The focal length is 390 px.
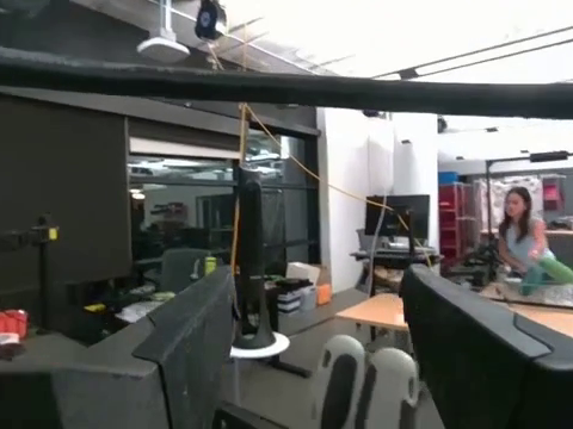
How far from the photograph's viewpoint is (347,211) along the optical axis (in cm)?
566.7

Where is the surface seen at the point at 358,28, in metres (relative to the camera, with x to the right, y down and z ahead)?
(0.704, -1.819, 3.757)

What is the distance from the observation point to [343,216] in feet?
18.50

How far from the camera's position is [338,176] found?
561.5cm

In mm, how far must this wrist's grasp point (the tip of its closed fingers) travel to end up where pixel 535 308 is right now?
2884

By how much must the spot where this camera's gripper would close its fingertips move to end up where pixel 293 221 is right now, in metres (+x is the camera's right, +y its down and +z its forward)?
(0.087, 0.078, 5.560)

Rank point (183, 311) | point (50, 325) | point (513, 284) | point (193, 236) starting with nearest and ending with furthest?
point (183, 311), point (50, 325), point (513, 284), point (193, 236)

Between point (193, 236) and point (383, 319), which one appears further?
point (193, 236)

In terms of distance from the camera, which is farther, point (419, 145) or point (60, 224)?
point (419, 145)

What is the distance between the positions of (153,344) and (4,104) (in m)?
3.47

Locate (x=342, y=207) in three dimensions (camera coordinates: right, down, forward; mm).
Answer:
(806, -95, 5630)

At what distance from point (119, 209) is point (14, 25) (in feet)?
5.09

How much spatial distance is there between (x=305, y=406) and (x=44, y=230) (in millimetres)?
2274

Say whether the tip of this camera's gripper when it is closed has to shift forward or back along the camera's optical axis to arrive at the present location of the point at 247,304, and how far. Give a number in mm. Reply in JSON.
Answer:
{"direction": "forward", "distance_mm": 2055}

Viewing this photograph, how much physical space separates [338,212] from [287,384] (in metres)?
2.90

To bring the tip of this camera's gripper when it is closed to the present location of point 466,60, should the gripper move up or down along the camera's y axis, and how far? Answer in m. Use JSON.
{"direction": "up", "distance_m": 1.107}

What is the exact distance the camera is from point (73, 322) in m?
2.86

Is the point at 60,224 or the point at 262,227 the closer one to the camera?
the point at 262,227

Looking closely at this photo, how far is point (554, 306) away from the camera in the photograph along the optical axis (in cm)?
247.2

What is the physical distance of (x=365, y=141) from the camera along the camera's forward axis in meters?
5.84

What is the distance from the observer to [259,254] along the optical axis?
2127 mm

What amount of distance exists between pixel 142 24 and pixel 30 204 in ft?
6.30

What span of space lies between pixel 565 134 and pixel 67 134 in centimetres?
510.4

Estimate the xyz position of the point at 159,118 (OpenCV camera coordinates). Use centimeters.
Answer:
(-121.0, -91.5, 368.2)

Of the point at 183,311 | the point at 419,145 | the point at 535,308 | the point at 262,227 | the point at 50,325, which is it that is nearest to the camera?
the point at 183,311

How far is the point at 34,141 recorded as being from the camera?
9.506ft

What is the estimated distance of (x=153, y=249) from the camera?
3.67 meters
